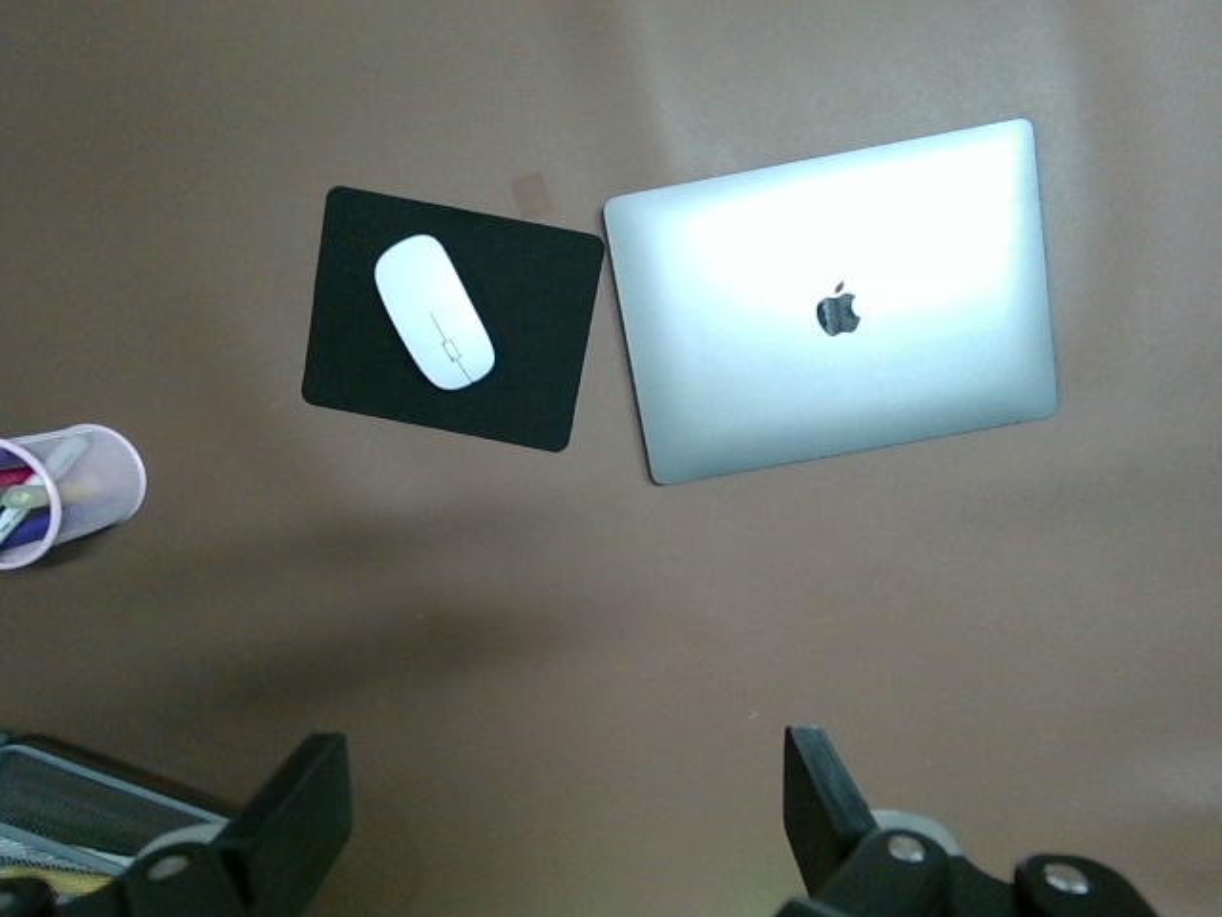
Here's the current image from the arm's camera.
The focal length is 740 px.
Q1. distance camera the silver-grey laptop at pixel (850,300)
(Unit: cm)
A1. 52.8

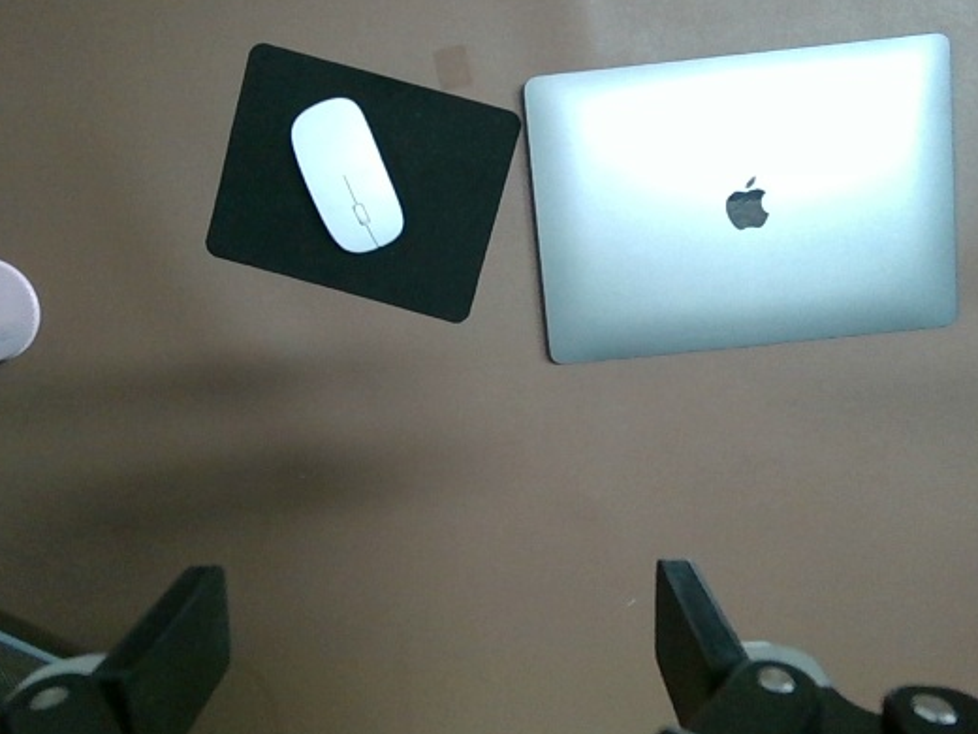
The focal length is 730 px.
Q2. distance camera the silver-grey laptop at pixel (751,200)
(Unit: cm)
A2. 52.6

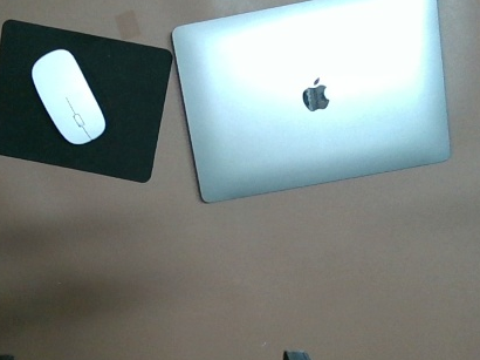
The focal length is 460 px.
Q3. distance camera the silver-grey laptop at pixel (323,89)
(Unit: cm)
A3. 52.8

